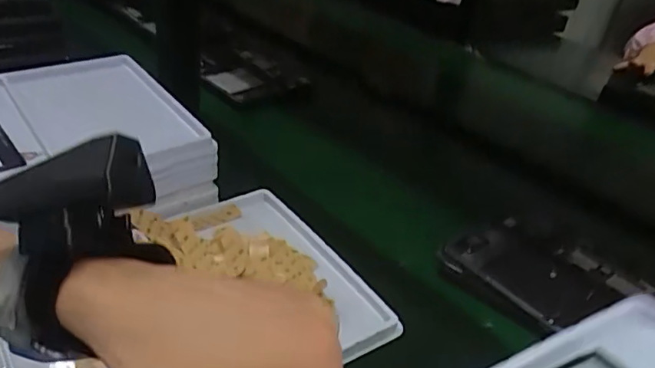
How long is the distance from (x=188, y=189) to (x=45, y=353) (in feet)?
1.267

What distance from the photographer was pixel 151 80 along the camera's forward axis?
0.710m

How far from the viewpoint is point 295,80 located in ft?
3.046

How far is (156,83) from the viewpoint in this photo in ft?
2.308

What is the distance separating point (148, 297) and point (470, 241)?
0.477 metres

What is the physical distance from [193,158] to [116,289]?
1.303ft

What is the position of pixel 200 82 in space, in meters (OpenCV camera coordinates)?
(-0.218, -0.173, 0.955)

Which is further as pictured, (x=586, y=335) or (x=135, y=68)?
(x=135, y=68)

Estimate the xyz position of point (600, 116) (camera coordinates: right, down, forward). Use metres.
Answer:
(0.486, -0.120, 1.065)

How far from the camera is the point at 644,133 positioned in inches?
41.19

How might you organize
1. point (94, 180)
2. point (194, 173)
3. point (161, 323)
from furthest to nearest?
point (194, 173) > point (94, 180) > point (161, 323)

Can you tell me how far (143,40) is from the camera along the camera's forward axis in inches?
43.68

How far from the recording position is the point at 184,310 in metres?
0.213

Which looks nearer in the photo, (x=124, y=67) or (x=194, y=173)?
(x=194, y=173)

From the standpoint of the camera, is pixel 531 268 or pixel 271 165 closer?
pixel 531 268

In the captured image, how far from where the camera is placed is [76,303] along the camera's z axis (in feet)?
0.685

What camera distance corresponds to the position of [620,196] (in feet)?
3.563

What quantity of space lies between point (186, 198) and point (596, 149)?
0.789 metres

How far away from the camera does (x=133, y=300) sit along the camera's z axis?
0.215 m

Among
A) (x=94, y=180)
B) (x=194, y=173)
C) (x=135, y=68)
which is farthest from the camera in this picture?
(x=135, y=68)

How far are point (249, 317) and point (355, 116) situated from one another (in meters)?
0.796

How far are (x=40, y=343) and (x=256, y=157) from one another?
0.615m

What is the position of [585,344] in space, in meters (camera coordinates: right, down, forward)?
(0.124, 0.078, 0.279)
